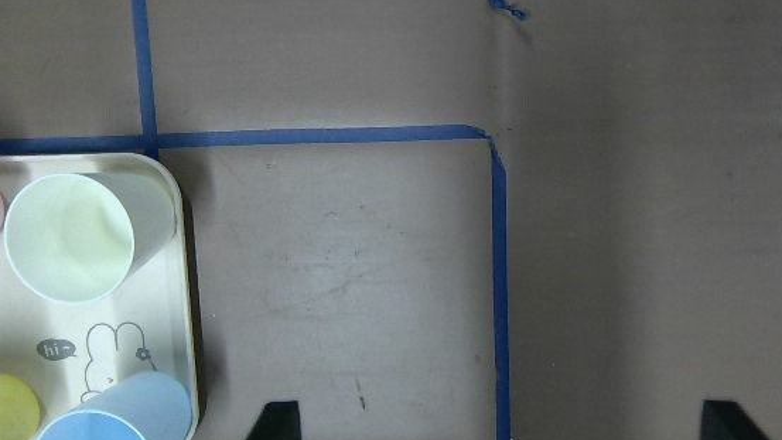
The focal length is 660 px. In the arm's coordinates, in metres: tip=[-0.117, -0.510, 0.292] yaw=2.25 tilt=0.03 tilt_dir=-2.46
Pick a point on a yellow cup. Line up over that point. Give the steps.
Yellow cup: pixel (20, 409)
Where the gripper would land: (477, 225)
Error right in the image ≈ -0.321 m
Error up in the image ≈ -0.122 m
Image right, in the arm's axes = (cos(yaw), sin(yaw)) = (cos(2.25), sin(2.25)) = (-0.628, 0.778)
Image up, in the arm's axes = (-sin(yaw), cos(yaw)) = (-0.778, -0.628)
Move = error right · image right + error up · image up = -0.321 · (-0.628, 0.778) + (-0.122) · (-0.778, -0.628) = (0.297, -0.173) m
New position = tip + move = (-0.117, -0.510) + (0.297, -0.173) = (0.180, -0.683) m
Length of the move = √(0.297² + (-0.173)²) = 0.344 m
Lined up before moving (within 0.02 m)? 0.344 ≥ 0.02, so no
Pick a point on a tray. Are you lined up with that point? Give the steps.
Tray: pixel (67, 351)
Where the gripper would land: (477, 225)
Error right in the image ≈ -0.299 m
Error up in the image ≈ -0.087 m
Image right, in the arm's axes = (cos(yaw), sin(yaw)) = (cos(2.25), sin(2.25)) = (-0.628, 0.778)
Image up, in the arm's axes = (-sin(yaw), cos(yaw)) = (-0.778, -0.628)
Move = error right · image right + error up · image up = -0.299 · (-0.628, 0.778) + (-0.087) · (-0.778, -0.628) = (0.255, -0.178) m
New position = tip + move = (-0.117, -0.510) + (0.255, -0.178) = (0.138, -0.688) m
Length of the move = √(0.255² + (-0.178)²) = 0.311 m
Lined up (within 0.02 m)? 0.311 ≥ 0.02, so no
